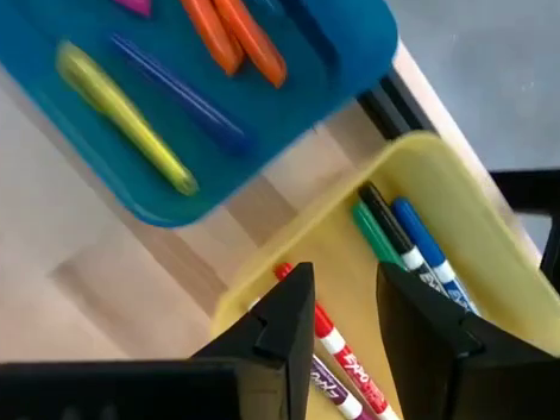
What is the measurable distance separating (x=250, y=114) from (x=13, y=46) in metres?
0.102

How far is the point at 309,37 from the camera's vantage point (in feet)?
0.669

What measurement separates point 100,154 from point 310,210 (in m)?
0.099

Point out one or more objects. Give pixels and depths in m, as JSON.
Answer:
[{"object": "yellow bin", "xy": [448, 236], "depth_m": 0.214}, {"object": "blue bin", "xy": [164, 105], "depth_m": 0.200}]

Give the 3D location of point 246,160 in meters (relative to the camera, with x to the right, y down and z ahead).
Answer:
(-0.017, -0.026, 0.205)

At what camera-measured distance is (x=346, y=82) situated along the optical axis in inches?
6.95

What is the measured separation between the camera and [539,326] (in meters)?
0.206

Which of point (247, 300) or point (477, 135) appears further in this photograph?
point (477, 135)

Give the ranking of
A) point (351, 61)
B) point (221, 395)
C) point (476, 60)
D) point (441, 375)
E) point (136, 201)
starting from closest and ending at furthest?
point (221, 395), point (441, 375), point (136, 201), point (351, 61), point (476, 60)

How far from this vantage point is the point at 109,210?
202 millimetres

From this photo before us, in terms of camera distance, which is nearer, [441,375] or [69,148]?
[441,375]

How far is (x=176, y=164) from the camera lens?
0.197 metres

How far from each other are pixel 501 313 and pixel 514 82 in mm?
1203

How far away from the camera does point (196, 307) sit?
0.211 m

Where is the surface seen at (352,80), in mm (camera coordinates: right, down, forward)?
(32, -57, 169)

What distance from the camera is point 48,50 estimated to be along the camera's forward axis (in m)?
0.190

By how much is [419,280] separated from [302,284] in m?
0.028

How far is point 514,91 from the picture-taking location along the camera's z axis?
3.798 ft
